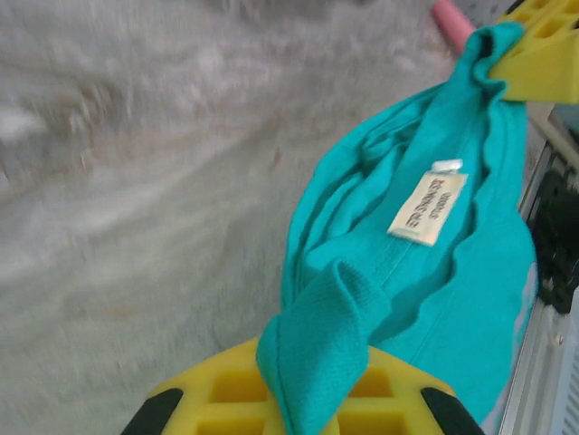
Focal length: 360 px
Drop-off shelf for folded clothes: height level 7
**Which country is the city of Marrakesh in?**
Marrakesh is in Morocco.

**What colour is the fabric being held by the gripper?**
The fabric is teal.

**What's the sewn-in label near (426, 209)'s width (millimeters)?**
about 15 mm

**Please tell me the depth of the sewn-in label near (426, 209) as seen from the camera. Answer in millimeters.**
about 135 mm

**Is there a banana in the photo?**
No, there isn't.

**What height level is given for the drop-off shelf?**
The drop-off shelf is at height level 7.

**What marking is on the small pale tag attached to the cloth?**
Dark printed lettering

